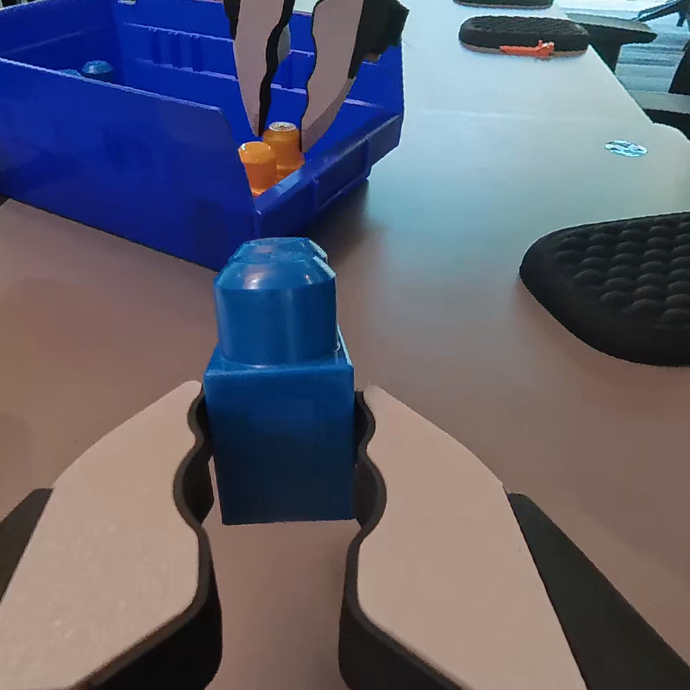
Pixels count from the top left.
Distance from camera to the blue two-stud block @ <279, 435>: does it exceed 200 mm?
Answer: no
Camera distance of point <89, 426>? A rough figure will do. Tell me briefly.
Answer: Roughly 248 mm.
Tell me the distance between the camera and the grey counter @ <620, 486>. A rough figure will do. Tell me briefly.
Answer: Roughly 248 mm.
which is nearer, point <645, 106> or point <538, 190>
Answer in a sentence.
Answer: The closer one is point <538, 190>.
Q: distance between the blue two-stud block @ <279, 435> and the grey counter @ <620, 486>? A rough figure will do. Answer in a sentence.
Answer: That's roughly 194 mm.
